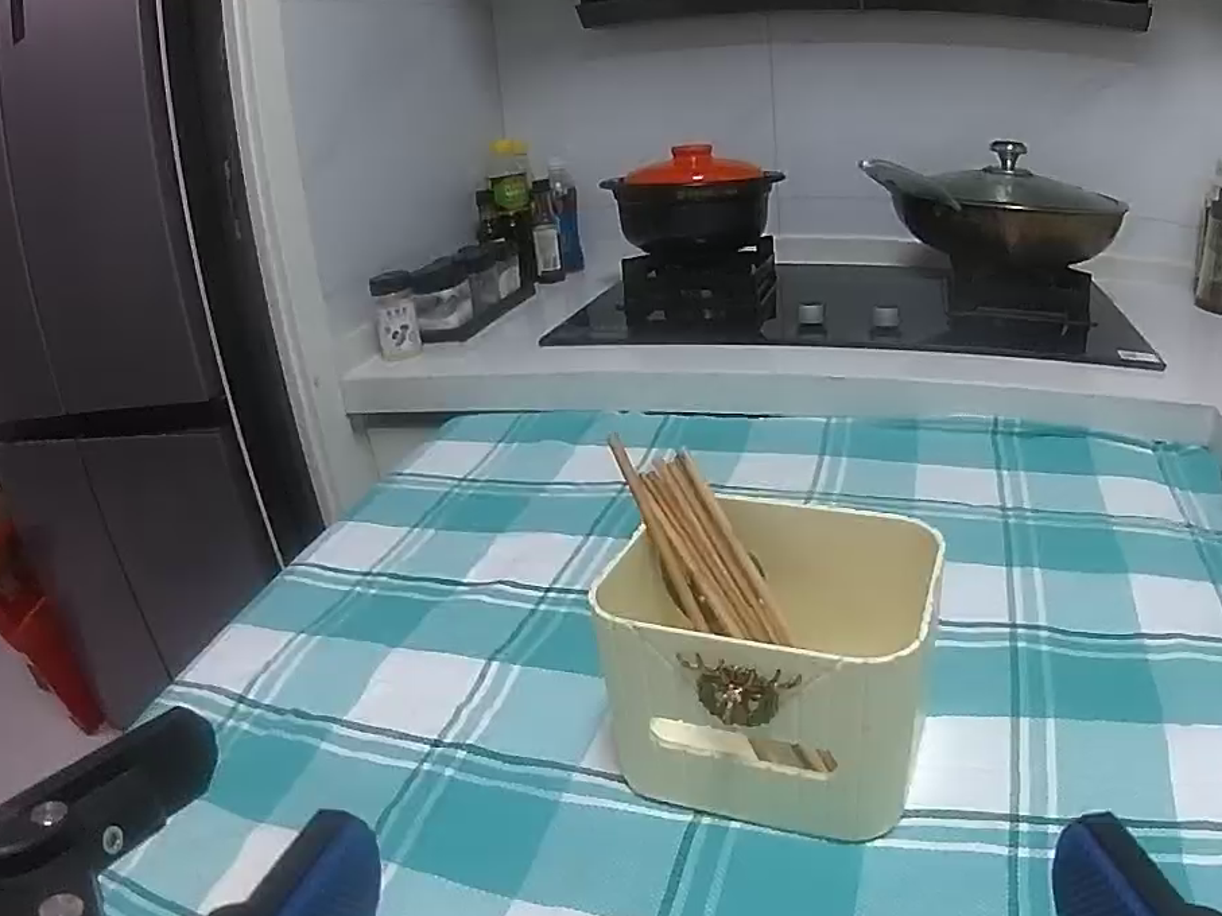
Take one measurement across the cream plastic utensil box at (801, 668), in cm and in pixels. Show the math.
Real span ≈ 15.2 cm
Edges: (599, 640), (923, 685)
Apparent span = √((923 − 599)² + (685 − 640)²) = 327 px
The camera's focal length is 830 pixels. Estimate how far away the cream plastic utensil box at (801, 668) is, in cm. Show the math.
Distance from the camera = focal length × real span ÷ apparent span = 830 × 15.2 ÷ 327 = 38.6 cm
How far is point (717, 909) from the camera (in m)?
0.381
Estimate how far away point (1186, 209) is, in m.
1.100
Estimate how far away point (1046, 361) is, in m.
0.844
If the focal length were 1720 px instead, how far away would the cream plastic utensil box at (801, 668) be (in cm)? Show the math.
Distance from the camera = focal length × real span ÷ apparent span = 1720 × 15.2 ÷ 327 = 80.0 cm
